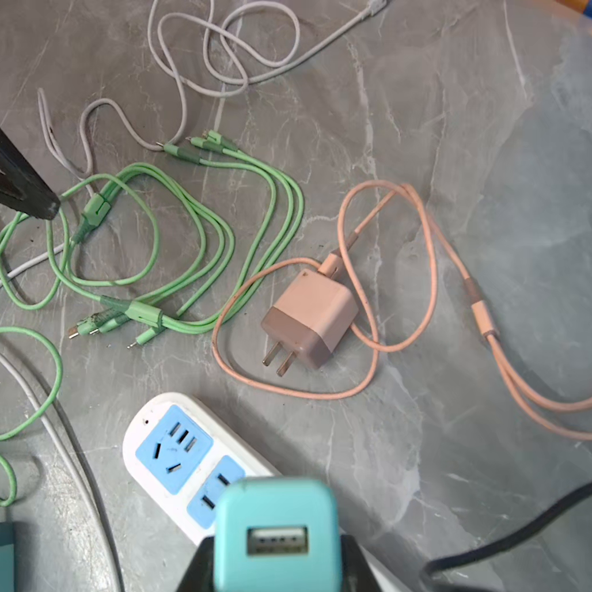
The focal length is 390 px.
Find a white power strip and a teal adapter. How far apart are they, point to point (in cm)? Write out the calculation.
White power strip: at (195, 452), depth ≈ 21.4 cm
Teal adapter: at (276, 545), depth ≈ 7.8 cm
Offset across the image ≈ 5.0 cm
Depth offset = 21.4 - 7.8 = 13.6 cm
Straight-line distance = √(offset across the image² + depth offset²) = √(5.0² + 13.6²) = 14.5 cm
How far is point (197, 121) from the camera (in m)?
0.334
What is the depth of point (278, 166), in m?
0.306
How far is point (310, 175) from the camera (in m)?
0.299
